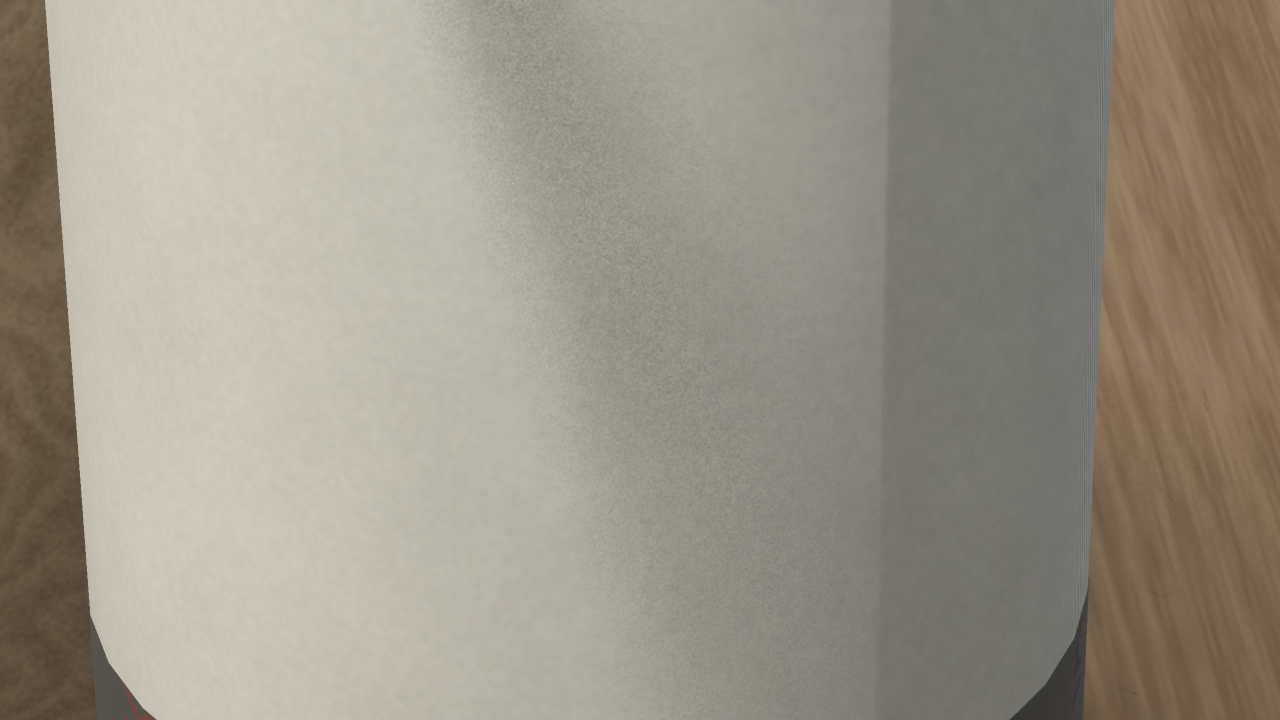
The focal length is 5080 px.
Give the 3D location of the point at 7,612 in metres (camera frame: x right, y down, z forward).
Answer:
(-0.060, 0.024, 0.480)

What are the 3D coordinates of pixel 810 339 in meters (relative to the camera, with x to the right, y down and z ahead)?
(0.013, -0.002, 0.390)

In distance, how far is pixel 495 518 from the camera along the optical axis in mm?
394

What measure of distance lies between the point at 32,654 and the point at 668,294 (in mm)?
120

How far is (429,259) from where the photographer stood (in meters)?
0.384

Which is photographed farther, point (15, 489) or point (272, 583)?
point (15, 489)

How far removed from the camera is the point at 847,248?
0.388 meters

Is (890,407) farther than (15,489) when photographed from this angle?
No

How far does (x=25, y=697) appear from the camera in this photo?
485mm

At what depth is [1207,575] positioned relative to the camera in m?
0.727

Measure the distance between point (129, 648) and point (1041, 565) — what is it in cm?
7.7

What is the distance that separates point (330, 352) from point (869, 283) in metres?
0.042

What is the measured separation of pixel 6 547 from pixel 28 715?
19mm

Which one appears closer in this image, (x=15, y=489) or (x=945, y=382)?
(x=945, y=382)

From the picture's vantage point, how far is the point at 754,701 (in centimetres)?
40.6

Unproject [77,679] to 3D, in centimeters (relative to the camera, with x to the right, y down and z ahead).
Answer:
(-5.4, 3.1, 48.8)

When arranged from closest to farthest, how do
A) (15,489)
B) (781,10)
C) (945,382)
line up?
1. (781,10)
2. (945,382)
3. (15,489)

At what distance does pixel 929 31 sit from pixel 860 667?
56 millimetres

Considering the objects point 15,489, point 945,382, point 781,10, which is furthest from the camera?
point 15,489

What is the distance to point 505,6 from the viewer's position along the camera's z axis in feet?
1.219

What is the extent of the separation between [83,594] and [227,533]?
8.0 centimetres

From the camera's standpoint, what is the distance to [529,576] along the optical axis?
0.397m

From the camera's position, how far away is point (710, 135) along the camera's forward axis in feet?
1.241
